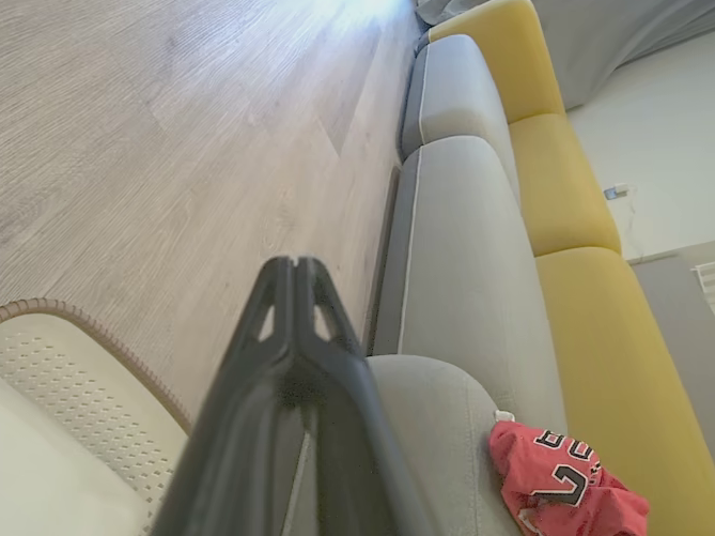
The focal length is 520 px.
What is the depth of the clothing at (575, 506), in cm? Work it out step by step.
Physical size: about 12.3 cm
Opposite edges: (521, 526), (625, 489)
Size in the image = sqrt((625 - 521)^2 + (526 - 489)^2) = 110 px
Depth = focal length * physical size / size in the image = 520 * 12.3 / 110 = 58.1 cm
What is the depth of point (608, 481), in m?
0.586
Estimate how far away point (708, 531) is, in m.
1.113
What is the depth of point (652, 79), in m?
3.267
